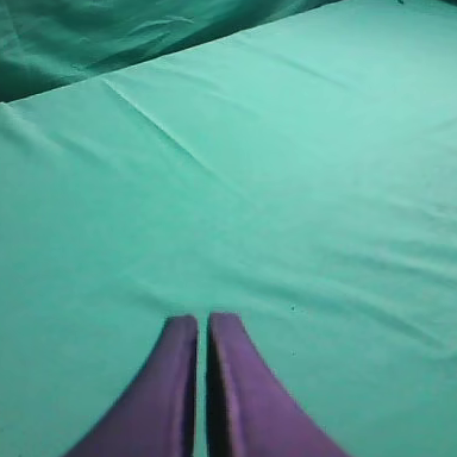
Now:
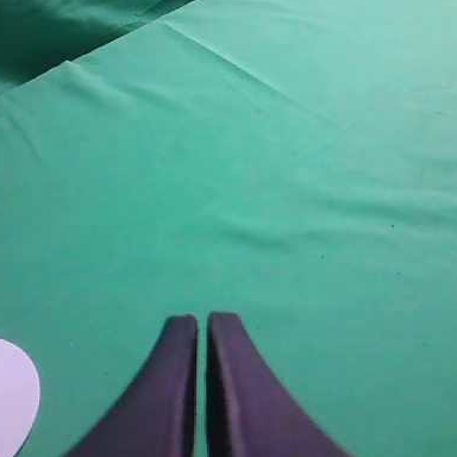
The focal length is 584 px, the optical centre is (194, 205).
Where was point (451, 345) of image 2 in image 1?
[332, 429]
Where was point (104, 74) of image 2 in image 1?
[38, 121]
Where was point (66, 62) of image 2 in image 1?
[1, 103]
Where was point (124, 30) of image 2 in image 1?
[64, 81]
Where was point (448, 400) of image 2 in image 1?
out of view
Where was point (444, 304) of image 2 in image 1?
[330, 389]
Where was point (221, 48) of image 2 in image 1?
[156, 115]
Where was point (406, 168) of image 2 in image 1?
[310, 256]
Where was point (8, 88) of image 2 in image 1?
out of view
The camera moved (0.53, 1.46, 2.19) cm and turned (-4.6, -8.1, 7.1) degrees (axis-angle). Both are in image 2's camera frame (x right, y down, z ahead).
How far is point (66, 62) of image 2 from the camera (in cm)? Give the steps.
Match in image 1: (1, 103)
Lens distortion: small
Without the rotation = (1, 103) rotated by (4.6, 8.1, -7.1) degrees = (73, 78)
Disparity in y = 78 - 62 = 16 px
Pixels from centre = 78 - 205 = -127 px
Depth = (focal length * move down - pixels from centre * move ahead) / disparity = (584 * 1.46 - (-127) * 2.19) / 16 = (852.64 - (-278.13)) / 16 = 1130.77 / 16 = 70.7 cm
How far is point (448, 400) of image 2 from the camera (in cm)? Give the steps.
Match in image 1: out of view, so can't triangulate
Estimated depth: about 30.5 cm
